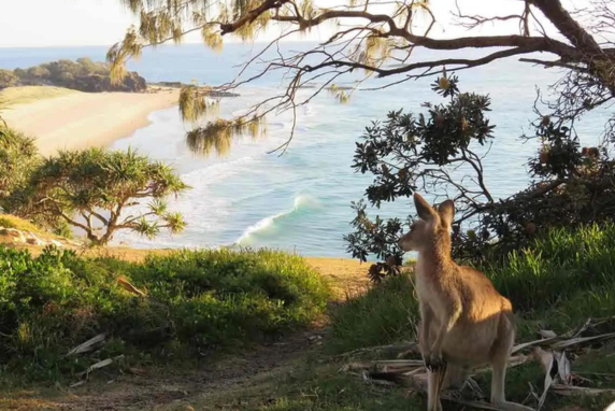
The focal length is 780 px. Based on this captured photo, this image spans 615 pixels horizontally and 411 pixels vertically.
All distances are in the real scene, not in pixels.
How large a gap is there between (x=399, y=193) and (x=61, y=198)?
11829 millimetres

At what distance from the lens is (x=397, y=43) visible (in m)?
9.97

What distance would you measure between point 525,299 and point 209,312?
3216mm

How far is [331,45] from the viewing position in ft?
31.4

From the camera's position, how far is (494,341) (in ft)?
12.7

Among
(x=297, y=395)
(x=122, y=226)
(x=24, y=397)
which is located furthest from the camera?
(x=122, y=226)

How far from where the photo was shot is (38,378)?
259 inches

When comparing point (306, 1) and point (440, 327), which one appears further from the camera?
point (306, 1)

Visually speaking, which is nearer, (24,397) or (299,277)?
(24,397)

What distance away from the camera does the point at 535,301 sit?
20.2ft

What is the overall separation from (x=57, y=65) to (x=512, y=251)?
7799 centimetres

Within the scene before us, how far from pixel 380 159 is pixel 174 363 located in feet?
9.70

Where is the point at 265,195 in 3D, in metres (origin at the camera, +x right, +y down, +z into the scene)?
(-1.67, -0.40, 30.83)

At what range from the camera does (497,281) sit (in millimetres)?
6300

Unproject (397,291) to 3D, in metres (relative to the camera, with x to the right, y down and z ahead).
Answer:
(0.88, 0.84, 7.68)

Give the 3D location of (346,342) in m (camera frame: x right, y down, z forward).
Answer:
(0.32, 1.13, 6.46)

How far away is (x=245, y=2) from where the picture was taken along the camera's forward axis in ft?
30.1

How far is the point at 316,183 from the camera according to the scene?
32.7 metres

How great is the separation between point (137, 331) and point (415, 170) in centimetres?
327

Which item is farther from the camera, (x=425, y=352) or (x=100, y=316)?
(x=100, y=316)

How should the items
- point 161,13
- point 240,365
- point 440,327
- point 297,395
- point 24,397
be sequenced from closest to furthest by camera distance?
point 440,327, point 297,395, point 24,397, point 240,365, point 161,13

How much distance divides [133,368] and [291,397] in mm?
2473

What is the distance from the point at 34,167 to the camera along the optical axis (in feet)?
61.0
